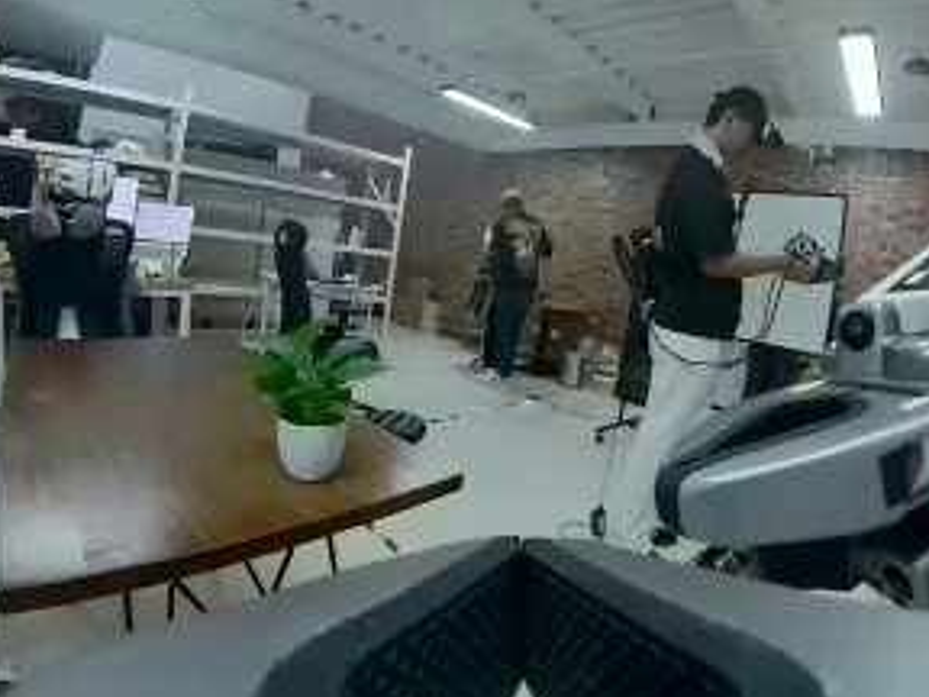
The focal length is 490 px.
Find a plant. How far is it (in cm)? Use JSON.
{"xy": [301, 385], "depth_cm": 64.2}
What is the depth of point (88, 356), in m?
0.935
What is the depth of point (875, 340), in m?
0.186
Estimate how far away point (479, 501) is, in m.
2.183
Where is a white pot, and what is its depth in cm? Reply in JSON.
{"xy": [311, 450], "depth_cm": 61.9}
